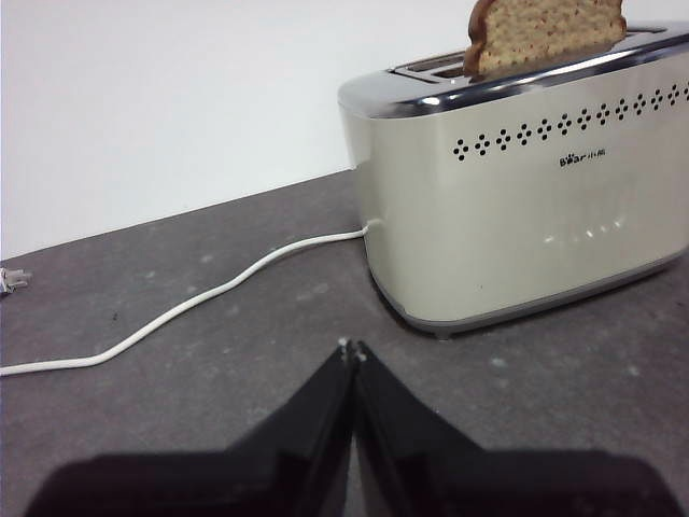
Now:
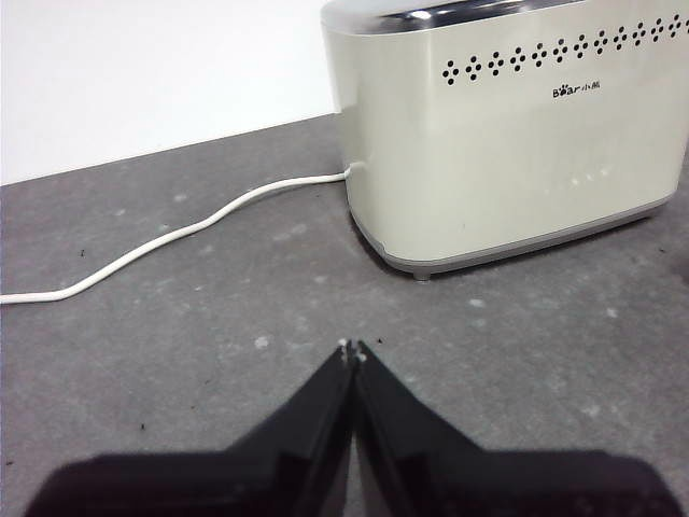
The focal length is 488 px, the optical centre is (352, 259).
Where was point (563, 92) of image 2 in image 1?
[570, 160]
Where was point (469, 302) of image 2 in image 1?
[491, 361]
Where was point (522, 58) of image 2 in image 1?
[528, 133]
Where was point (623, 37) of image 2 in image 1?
[625, 108]
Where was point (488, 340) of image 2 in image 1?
[511, 402]
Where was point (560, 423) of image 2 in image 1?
hidden
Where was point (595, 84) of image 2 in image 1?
[601, 152]
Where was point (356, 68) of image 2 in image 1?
[373, 146]
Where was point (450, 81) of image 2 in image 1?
[461, 157]
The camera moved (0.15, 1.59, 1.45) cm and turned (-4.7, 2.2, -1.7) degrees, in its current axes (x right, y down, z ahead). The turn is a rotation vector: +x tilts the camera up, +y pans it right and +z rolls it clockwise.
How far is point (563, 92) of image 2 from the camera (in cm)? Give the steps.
Match in image 1: (570, 160)
Lens distortion: small
Corrected for the turn = (570, 160) rotated by (4.7, -2.2, 1.7) degrees = (555, 126)
Disparity in y = 126 − 92 = 34 px
Pixels from centre = 126 − 259 = -133 px
Depth = (focal length × move down − pixels from centre × move ahead) / disparity = (488 × 1.59 − (-133) × 1.45) / 34 = (775.92 − (-192.85)) / 34 = 968.77 / 34 = 28.5 cm
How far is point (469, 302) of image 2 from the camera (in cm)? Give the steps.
Match in image 1: (491, 361)
Lens distortion: small
Corrected for the turn = (491, 361) rotated by (4.7, -2.2, 1.7) degrees = (467, 323)
Disparity in y = 323 − 302 = 21 px
Pixels from centre = 323 − 259 = 64 px
Depth = (focal length × move down − pixels from centre × move ahead) / disparity = (488 × 1.59 − 64 × 1.45) / 21 = (775.92 − 92.8) / 21 = 683.12 / 21 = 32.5 cm
